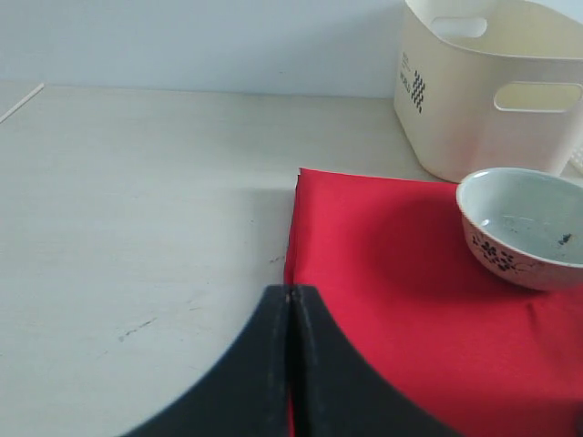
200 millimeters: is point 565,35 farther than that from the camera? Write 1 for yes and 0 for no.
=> 1
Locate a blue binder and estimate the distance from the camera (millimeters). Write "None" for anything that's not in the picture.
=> None
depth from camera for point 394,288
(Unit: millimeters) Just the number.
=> 334
